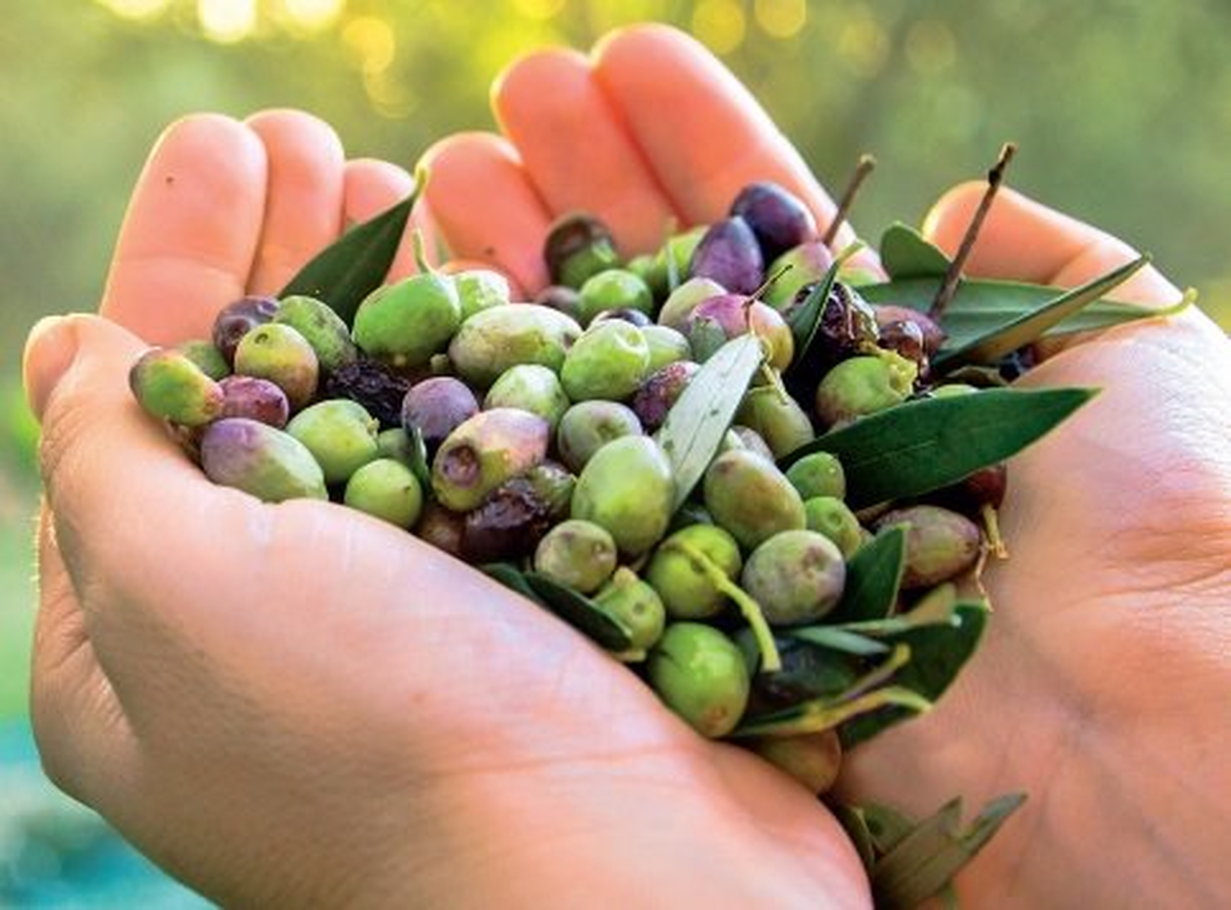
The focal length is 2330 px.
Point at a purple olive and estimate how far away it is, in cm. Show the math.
Pixel: (773, 217)
Opposite edges: (742, 189), (804, 240)
Apparent span = √((804 - 742)² + (240 - 189)²) = 80 px
Actual span ≈ 1.7 cm
Distance = focal length × actual span / apparent span = 2330 × 1.7 / 80 = 49.5 cm
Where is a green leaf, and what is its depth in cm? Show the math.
Pixel: (939, 439)
Opposite edges: (783, 467), (1094, 393)
Apparent span = √((1094 - 783)² + (467 - 393)²) = 320 px
Actual span ≈ 5.5 cm
Distance = focal length × actual span / apparent span = 2330 × 5.5 / 320 = 40.0 cm
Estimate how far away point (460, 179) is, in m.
0.57
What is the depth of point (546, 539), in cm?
37.8
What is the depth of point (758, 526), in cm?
38.2
